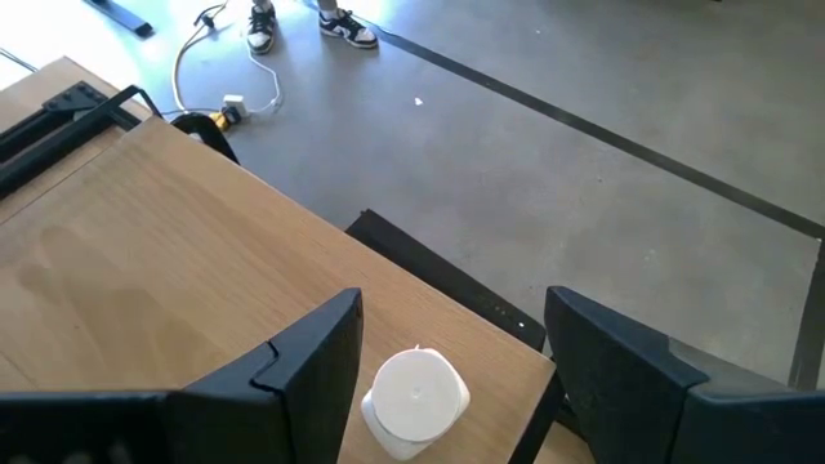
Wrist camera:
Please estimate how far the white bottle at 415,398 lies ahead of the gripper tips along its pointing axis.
About 4.8 centimetres
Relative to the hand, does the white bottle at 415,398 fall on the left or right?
Left
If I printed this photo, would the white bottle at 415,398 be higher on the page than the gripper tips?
No
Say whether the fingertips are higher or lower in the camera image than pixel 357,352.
Higher
